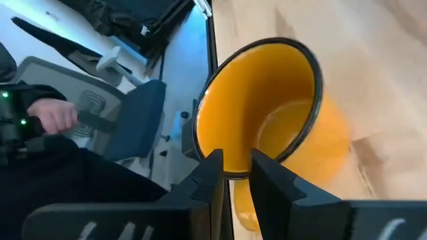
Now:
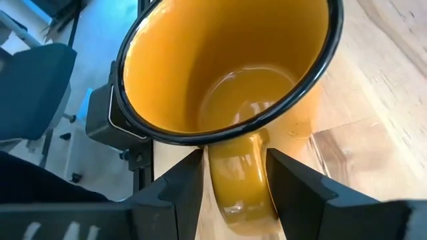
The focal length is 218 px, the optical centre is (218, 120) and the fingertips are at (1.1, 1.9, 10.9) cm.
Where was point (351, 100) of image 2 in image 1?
[387, 109]
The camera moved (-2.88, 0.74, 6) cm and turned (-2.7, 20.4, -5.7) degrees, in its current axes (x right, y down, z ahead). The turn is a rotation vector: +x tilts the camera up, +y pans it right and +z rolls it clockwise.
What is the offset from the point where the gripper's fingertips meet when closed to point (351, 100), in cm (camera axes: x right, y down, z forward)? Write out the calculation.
Match in image 1: (387, 109)
Lens distortion: small
Without the rotation = (387, 109) rotated by (2.7, -20.4, 5.7) degrees = (287, 112)
Parallax in x = 287 − 351 = -64 px
Pixels from centre = 287 − 218 = 69 px
Depth = (focal length × move right − pixels from centre × move ahead) ÷ parallax = (218 × (-2.88) − 69 × 6) ÷ (-64) = (-627.84 − 414) ÷ (-64) = -1041.84 ÷ (-64) = 16.3 cm
Right of the camera = (x − centre x) × depth ÷ focal length = (351 − 218) × 16.3 ÷ 218 = 9.9 cm
Down from the camera = (y − centre y) × depth ÷ focal length = (100 − 120) × 16.3 ÷ 218 = -1.5 cm
From the fingertips = (right, down, depth) − fingertips = (9.9, -1.5, 16.3) − (1.1, 1.9, 10.9) = (8.8, -3.4, 5.4) cm
Between the fingers? no
